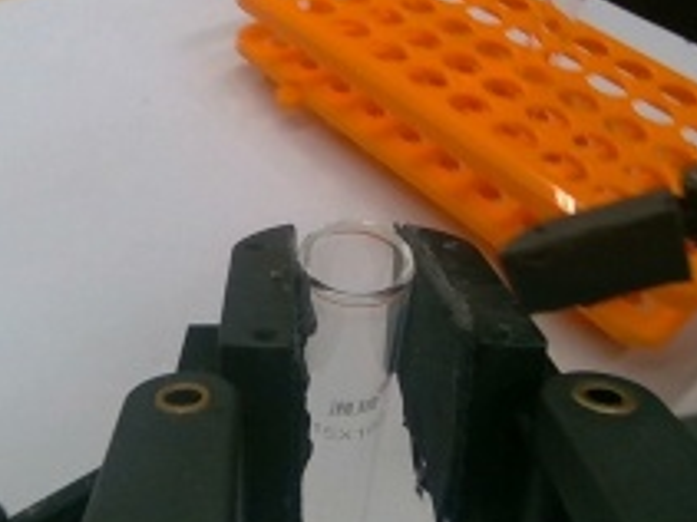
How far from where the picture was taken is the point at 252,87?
1.168ft

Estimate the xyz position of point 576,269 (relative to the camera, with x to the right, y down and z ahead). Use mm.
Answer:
(52, 2, 171)

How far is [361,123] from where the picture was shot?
1.043 feet

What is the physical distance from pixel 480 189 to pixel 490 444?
0.727 ft

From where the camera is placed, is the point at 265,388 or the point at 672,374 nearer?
the point at 265,388

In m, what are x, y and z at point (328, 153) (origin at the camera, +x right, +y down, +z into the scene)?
(-0.010, -0.049, 0.331)

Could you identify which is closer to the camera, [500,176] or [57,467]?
[57,467]

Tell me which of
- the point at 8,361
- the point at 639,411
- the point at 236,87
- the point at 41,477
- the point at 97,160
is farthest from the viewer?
the point at 236,87

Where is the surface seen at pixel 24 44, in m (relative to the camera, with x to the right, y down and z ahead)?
(-0.164, -0.110, 0.351)

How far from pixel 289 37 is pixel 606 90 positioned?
5.50 inches

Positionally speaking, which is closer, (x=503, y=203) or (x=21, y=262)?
(x=21, y=262)

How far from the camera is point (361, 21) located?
12.73 inches

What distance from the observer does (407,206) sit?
1.033 ft

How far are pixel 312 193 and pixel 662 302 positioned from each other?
0.14 metres

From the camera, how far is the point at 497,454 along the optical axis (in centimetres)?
8.3

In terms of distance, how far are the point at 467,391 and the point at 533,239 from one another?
3.89 inches

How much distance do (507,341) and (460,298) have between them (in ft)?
0.03

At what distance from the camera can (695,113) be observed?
311mm

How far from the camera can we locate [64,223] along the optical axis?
0.27 meters

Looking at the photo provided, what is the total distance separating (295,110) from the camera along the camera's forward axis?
1.144 feet

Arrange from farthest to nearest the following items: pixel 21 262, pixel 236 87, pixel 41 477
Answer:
pixel 236 87 → pixel 21 262 → pixel 41 477

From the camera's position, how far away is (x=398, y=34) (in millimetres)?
320

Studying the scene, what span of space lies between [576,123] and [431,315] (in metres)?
0.22
